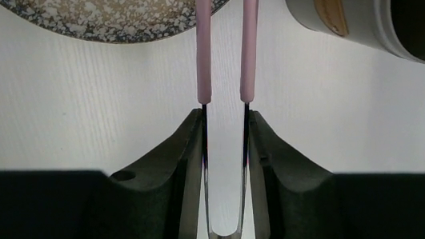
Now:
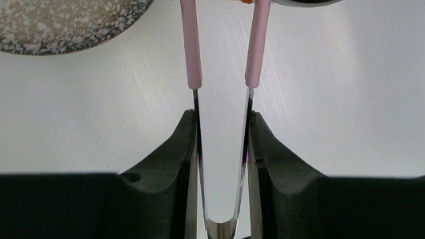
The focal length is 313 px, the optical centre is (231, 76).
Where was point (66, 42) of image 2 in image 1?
[117, 31]
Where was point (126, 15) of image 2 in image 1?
[188, 15]
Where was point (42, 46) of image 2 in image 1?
[88, 30]
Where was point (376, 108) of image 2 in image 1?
[380, 142]
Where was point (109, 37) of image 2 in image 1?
[166, 34]
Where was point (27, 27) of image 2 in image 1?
[73, 4]
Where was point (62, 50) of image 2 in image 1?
[112, 39]
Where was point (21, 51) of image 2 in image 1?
[63, 31]
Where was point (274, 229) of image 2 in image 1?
on the gripper
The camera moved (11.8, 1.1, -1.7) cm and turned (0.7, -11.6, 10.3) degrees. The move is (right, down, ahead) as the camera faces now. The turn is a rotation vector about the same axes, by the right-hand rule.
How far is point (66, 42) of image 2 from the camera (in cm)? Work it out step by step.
Same point in image 1: (117, 31)
Lens distortion: small
With the camera's turn undone = (117, 31) rotated by (-0.7, 11.6, -10.3) degrees = (179, 52)
Shift in x = 179 - 66 = 113 px
Pixels from centre = 179 - 231 = -52 px
Depth = (focal length * move right - pixels from centre * move ahead) / shift = (313 * 11.8 - (-52) * (-1.7)) / 113 = (3693.4 - 88.4) / 113 = 3605 / 113 = 31.9 cm
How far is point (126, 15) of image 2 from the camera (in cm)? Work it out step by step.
Same point in image 1: (188, 15)
Lens distortion: small
With the camera's turn undone = (188, 15) rotated by (-0.7, 11.6, -10.3) degrees = (242, 22)
Shift in x = 242 - 126 = 116 px
Pixels from centre = 242 - 231 = 11 px
Depth = (focal length * move right - pixels from centre * move ahead) / shift = (313 * 11.8 - 11 * (-1.7)) / 116 = (3693.4 - (-18.7)) / 116 = 3712.1 / 116 = 32.0 cm
